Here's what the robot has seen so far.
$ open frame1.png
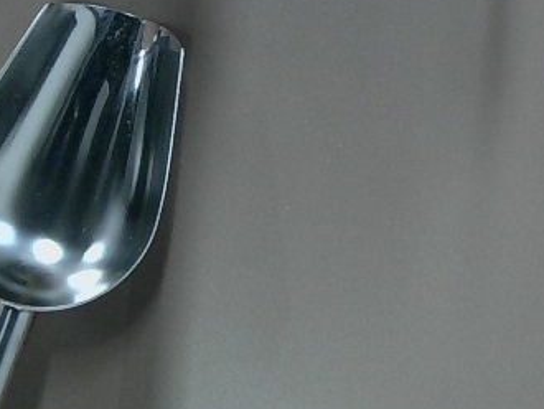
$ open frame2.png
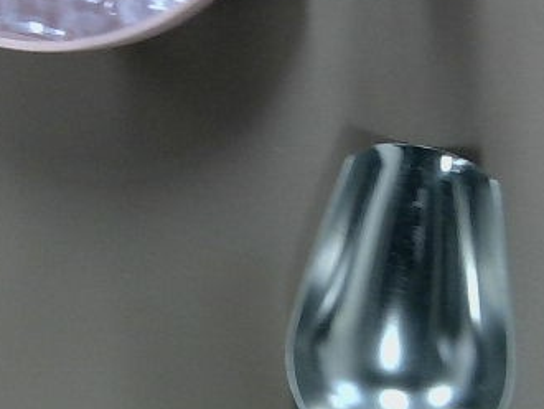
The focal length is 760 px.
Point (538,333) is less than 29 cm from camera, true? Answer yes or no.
No
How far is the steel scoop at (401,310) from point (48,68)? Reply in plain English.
Somewhere around 20.8 cm.
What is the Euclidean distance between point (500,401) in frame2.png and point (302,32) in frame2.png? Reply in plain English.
Looks like 19.2 cm.
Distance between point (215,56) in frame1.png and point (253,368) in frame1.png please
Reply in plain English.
Approximately 15.0 cm.
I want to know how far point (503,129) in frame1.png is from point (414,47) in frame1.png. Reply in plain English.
About 5.7 cm.
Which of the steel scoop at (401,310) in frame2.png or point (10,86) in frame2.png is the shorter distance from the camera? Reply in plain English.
Closer: the steel scoop at (401,310) in frame2.png
